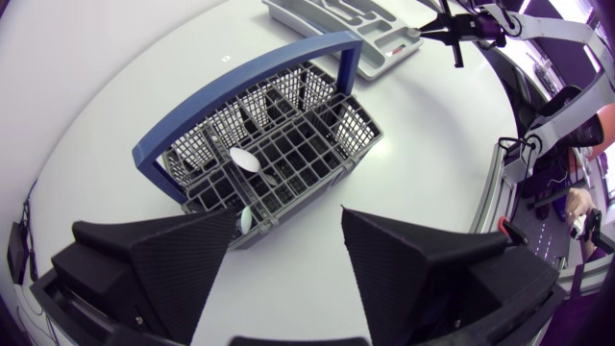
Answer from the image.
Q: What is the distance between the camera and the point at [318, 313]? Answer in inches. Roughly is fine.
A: around 10 inches
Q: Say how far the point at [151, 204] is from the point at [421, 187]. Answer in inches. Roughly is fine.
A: around 18 inches
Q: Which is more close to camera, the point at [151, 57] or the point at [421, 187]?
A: the point at [421, 187]
